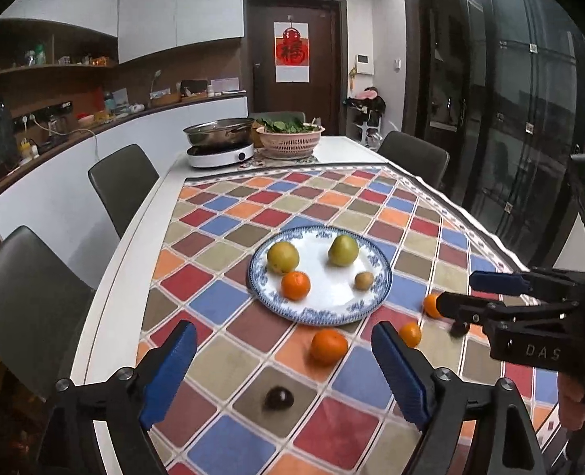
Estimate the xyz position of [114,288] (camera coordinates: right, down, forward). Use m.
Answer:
(-0.309, 0.083, 0.345)

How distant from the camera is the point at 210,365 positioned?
249 mm

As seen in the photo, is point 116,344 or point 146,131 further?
point 146,131

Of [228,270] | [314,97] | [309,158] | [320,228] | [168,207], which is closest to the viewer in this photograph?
[228,270]

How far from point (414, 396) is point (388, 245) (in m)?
0.403

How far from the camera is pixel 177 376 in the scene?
8.2 cm

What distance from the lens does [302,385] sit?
23.2cm

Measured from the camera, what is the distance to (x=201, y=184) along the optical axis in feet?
2.303

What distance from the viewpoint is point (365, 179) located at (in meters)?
0.722

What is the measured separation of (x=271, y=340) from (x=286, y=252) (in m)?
0.127

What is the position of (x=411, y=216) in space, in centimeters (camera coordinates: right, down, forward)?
(27.9, -5.2, 53.5)

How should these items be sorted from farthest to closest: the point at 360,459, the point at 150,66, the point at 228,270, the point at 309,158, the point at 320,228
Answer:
the point at 150,66, the point at 309,158, the point at 320,228, the point at 228,270, the point at 360,459

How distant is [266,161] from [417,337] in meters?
0.768

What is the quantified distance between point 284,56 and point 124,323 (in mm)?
2501

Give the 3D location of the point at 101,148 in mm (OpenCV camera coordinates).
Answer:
(-1047, -521, 1010)

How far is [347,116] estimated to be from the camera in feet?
7.290

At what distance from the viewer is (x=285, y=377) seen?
241 mm

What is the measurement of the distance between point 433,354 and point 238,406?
241 mm

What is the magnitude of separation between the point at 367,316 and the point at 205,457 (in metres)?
0.261

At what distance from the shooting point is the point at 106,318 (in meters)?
0.291

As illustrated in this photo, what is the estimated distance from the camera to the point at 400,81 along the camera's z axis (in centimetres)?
165.8

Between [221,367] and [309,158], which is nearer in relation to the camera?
[221,367]

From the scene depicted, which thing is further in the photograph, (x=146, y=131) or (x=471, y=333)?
(x=146, y=131)
